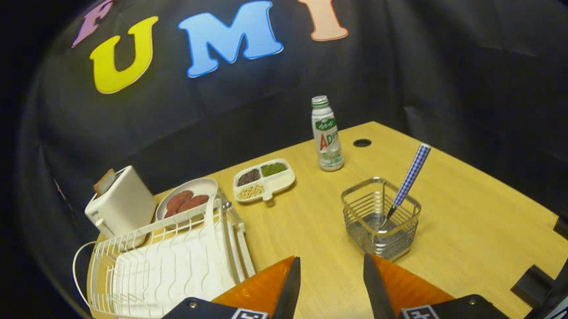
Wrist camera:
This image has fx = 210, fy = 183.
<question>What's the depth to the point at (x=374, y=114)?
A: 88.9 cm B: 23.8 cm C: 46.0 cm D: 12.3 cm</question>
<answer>A</answer>
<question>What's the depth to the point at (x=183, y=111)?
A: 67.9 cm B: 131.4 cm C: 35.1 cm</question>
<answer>A</answer>
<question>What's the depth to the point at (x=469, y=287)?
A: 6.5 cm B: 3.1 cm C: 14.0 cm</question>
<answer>C</answer>
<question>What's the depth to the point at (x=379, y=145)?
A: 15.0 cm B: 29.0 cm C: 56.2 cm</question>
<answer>C</answer>
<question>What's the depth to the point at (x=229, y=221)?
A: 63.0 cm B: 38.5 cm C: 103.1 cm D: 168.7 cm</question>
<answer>B</answer>
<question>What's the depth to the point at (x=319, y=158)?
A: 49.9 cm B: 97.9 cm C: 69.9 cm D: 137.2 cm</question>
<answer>A</answer>
